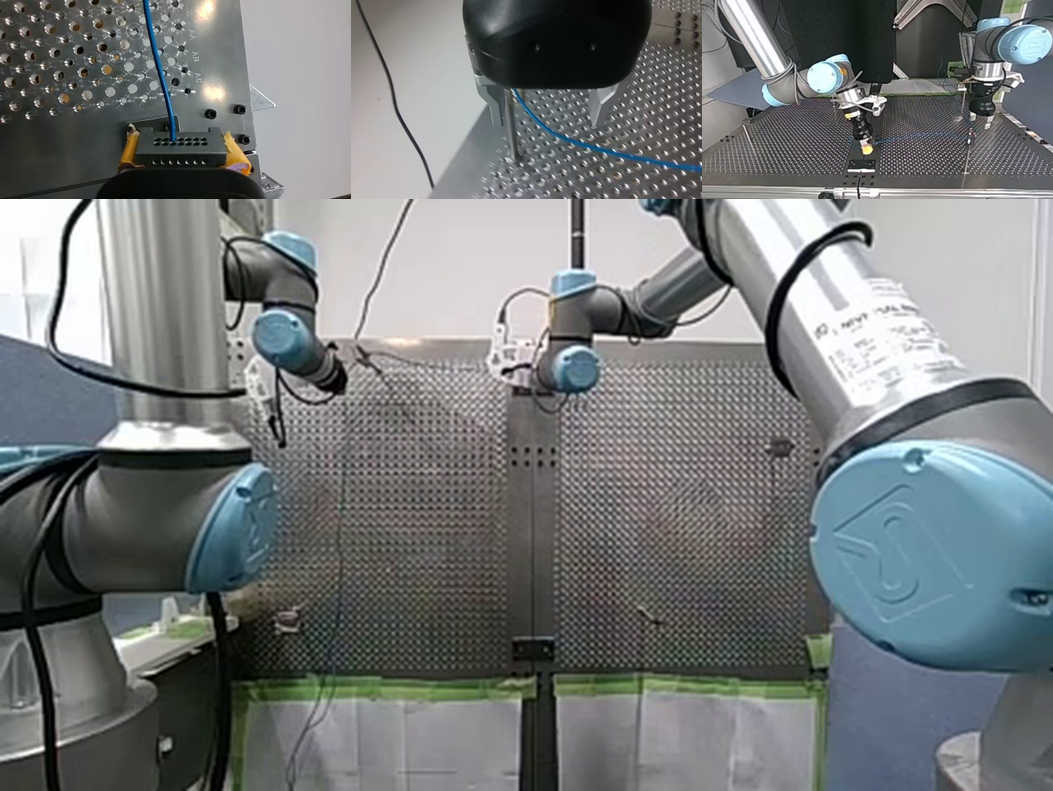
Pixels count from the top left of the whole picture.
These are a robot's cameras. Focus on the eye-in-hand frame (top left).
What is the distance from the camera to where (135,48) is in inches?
8.85

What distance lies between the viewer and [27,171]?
0.219 metres

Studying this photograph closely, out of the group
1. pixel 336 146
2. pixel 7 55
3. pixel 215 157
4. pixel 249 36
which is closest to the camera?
pixel 215 157

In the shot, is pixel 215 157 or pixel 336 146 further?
pixel 336 146

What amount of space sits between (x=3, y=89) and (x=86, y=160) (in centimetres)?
9.1

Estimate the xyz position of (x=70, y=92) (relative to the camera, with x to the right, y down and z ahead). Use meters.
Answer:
(-0.093, -0.012, 0.220)

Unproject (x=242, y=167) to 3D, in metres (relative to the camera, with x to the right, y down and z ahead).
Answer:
(0.029, 0.027, 0.111)

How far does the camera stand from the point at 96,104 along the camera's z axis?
0.733 feet

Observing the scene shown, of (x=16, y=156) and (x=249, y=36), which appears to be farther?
(x=249, y=36)

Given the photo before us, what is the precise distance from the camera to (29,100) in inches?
8.46

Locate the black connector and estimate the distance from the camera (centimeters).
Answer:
(180, 151), 10.8 centimeters

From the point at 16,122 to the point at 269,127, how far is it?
260 mm

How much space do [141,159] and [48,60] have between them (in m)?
0.156

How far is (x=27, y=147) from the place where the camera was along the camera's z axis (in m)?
0.218

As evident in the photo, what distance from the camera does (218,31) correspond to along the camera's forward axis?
23.6cm

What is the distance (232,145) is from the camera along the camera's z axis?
11.9 centimetres

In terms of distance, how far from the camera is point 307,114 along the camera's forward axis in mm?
302

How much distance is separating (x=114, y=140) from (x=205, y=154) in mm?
140
